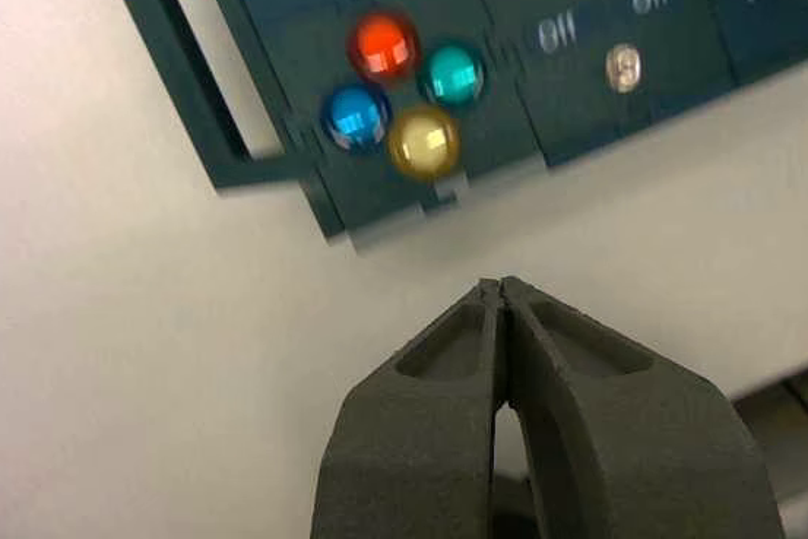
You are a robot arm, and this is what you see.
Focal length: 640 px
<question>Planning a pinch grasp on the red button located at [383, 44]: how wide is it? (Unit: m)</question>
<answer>Probably around 0.029 m.</answer>
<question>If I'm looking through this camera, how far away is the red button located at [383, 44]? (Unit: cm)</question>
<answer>Approximately 27.5 cm.</answer>
